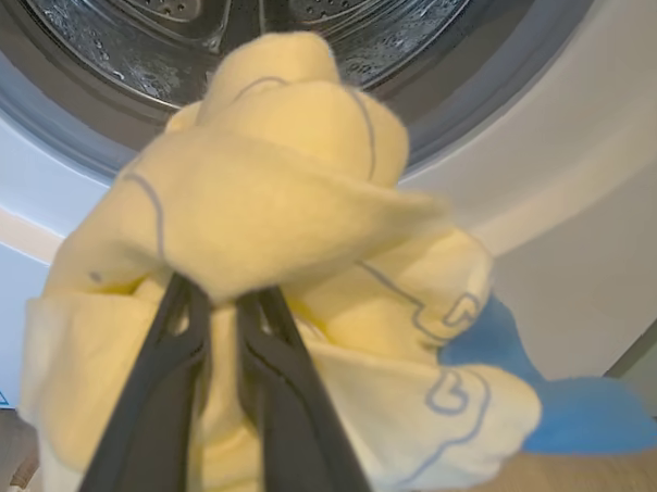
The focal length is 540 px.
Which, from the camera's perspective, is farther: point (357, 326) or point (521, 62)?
point (521, 62)

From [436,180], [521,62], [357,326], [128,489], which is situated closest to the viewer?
[128,489]

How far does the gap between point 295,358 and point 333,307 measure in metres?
0.032

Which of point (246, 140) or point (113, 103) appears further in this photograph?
point (113, 103)

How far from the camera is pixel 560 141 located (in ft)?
1.021

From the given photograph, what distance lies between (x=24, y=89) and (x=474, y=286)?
0.818 feet

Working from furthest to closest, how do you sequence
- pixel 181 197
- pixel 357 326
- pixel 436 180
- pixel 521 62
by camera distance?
pixel 436 180, pixel 521 62, pixel 357 326, pixel 181 197

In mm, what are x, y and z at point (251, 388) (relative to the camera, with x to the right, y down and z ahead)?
(-11, 20, 76)

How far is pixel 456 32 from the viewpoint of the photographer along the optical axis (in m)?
0.283

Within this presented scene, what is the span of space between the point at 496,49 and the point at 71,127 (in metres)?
0.226

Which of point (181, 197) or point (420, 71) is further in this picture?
point (420, 71)

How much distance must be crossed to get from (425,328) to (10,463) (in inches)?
21.58

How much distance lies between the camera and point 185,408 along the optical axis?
0.224 feet

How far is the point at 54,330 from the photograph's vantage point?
8.9cm

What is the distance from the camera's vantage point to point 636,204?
0.329 meters

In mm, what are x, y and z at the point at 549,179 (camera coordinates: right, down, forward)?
(123, -38, 328)

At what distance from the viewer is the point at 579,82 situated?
286mm

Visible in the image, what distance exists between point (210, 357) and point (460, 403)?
0.051 metres

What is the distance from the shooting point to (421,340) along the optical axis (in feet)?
0.398

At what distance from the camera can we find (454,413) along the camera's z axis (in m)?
0.106

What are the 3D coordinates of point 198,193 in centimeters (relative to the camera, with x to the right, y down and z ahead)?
(-2.0, -0.8, 8.0)

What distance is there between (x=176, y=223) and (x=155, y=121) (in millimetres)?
272

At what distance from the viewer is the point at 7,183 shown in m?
0.300
